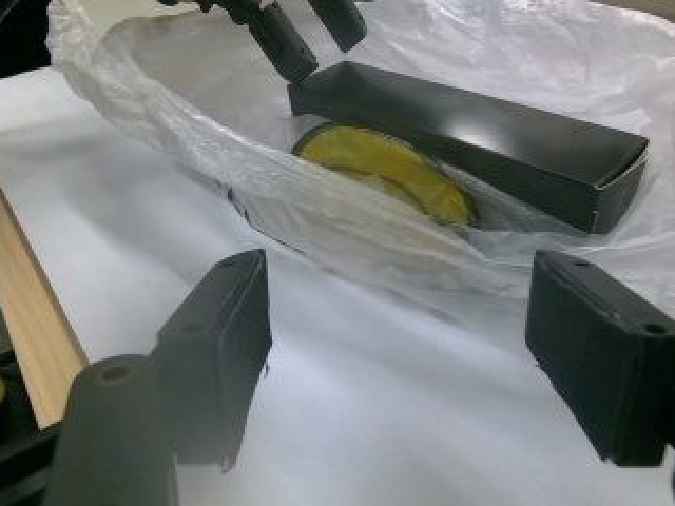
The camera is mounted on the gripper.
Which is closer: the bag seen at (x=587, y=64), point (x=646, y=391)?
=> point (x=646, y=391)
Point (x=68, y=152) — depth?
=> 14.8 inches
Is point (x=95, y=209) out past 6 inches from the camera? (yes/no)
=> yes
Work out how far point (x=587, y=51) is from the camera's viewpoint.
=> 9.2 inches
